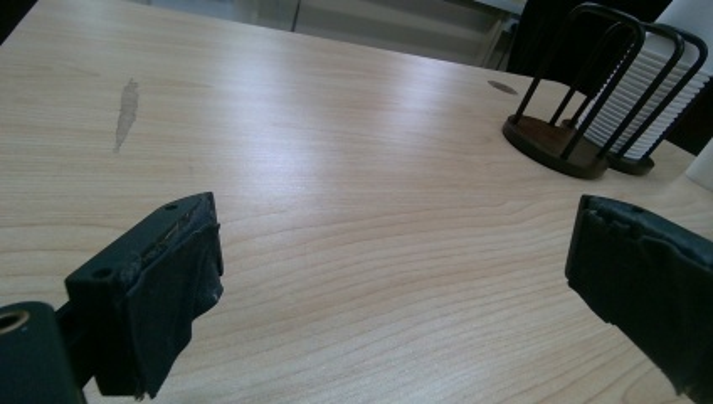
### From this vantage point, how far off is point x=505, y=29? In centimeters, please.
175 centimeters

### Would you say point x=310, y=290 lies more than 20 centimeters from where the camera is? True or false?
false

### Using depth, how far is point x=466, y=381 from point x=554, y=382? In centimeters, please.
4 centimeters

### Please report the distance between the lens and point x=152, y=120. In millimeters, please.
221 millimeters

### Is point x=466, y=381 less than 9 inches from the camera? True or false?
true

